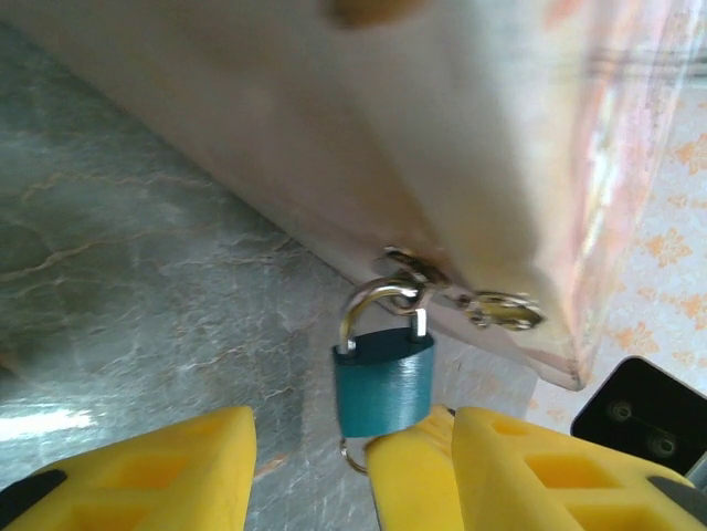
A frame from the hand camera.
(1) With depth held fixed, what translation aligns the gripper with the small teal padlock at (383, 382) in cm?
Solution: 0.7 to the right, then 0.1 up
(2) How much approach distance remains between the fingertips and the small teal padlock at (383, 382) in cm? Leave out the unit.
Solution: 1.3
